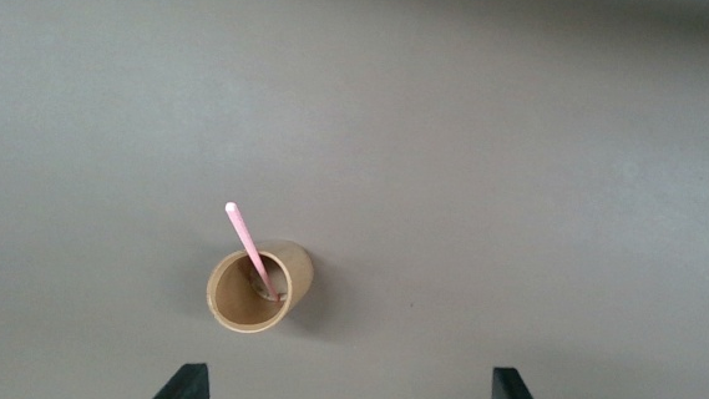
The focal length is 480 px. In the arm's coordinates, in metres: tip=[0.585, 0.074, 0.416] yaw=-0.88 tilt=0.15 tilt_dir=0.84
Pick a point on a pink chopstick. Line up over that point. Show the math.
Pink chopstick: pixel (232, 210)
Where the gripper would land: (382, 265)
Error right in the picture: about -0.105 m
Error up in the picture: about 0.062 m
Picture right, in the arm's axes = (cos(yaw), sin(yaw)) = (cos(-0.88), sin(-0.88)) = (0.637, -0.771)
Picture up, in the arm's axes = (-sin(yaw), cos(yaw)) = (0.771, 0.637)
Move = error right * picture right + error up * picture up = -0.105 * (0.637, -0.771) + 0.062 * (0.771, 0.637) = (-0.019, 0.120) m
Goal = tip + move = (0.585, 0.074) + (-0.019, 0.120) = (0.566, 0.194) m
Length of the move = sqrt((-0.019)^2 + 0.120^2) = 0.121 m
Lined up to begin with (within 0.02 m)? 0.121 >= 0.02, so no
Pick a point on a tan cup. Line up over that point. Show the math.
Tan cup: pixel (238, 297)
Where the gripper would land: (382, 265)
Error right in the picture: about -0.149 m
Error up in the picture: about -0.025 m
Picture right, in the arm's axes = (cos(yaw), sin(yaw)) = (cos(-0.88), sin(-0.88)) = (0.637, -0.771)
Picture up, in the arm's axes = (-sin(yaw), cos(yaw)) = (0.771, 0.637)
Move = error right * picture right + error up * picture up = -0.149 * (0.637, -0.771) + (-0.025) * (0.771, 0.637) = (-0.114, 0.099) m
Goal = tip + move = (0.585, 0.074) + (-0.114, 0.099) = (0.471, 0.173) m
Length of the move = sqrt((-0.114)^2 + 0.099^2) = 0.151 m
Lined up to begin with (within 0.02 m)? 0.151 >= 0.02, so no
